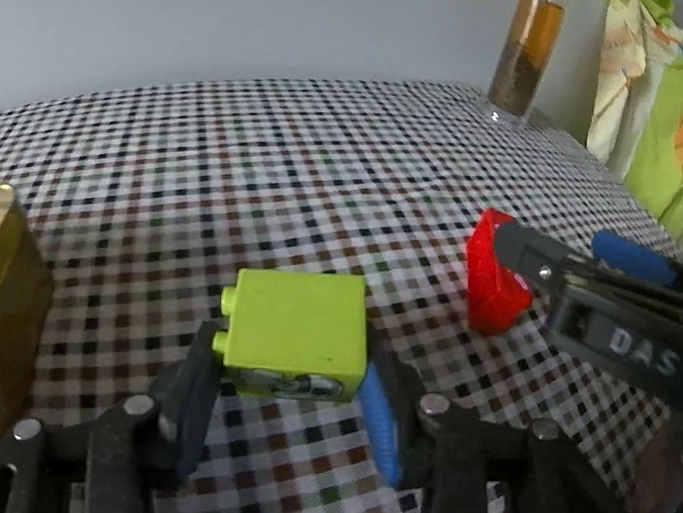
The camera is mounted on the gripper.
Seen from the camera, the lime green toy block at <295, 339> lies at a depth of 10.2 cm.
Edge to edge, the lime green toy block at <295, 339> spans 3.8 cm.
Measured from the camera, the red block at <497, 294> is 15.0 cm away.
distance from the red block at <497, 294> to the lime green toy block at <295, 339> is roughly 10.3 cm
